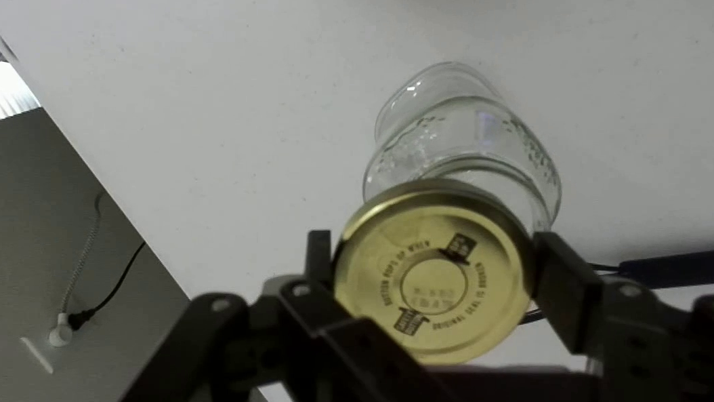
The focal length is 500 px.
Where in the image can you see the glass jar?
[465,131]

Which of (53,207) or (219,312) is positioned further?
(53,207)

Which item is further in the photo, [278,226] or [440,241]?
[278,226]

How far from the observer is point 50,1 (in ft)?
1.13

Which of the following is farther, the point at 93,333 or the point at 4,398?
the point at 93,333

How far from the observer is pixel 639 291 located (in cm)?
12.4

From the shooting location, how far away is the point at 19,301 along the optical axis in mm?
697

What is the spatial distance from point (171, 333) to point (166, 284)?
928 mm

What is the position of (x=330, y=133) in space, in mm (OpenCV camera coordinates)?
(-20, -49, 359)

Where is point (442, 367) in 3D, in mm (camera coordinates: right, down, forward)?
(17, 33, 99)

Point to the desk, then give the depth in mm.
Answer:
(248,179), 381 mm

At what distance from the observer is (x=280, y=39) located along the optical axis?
1.110 ft

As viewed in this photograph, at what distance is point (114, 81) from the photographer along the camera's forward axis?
0.36 m

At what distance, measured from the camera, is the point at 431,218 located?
0.16m

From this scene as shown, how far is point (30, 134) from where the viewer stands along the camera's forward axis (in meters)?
0.81

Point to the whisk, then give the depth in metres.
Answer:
(698, 264), 0.351 metres

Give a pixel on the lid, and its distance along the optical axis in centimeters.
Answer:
[431,289], 16.5 centimeters

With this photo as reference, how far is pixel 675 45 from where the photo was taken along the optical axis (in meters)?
0.31

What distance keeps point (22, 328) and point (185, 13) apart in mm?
585

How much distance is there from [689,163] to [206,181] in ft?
1.13

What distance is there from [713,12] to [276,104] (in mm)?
281
